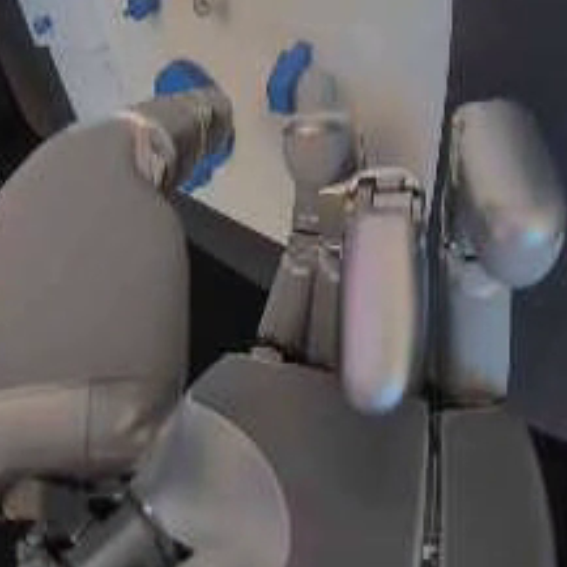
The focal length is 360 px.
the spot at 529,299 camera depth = 16 centimetres.
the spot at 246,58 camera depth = 16 centimetres.
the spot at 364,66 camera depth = 13 centimetres.
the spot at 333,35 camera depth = 12 centimetres.
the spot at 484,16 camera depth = 9 centimetres.
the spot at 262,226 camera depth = 25 centimetres.
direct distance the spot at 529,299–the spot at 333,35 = 14 centimetres.
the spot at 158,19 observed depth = 17 centimetres.
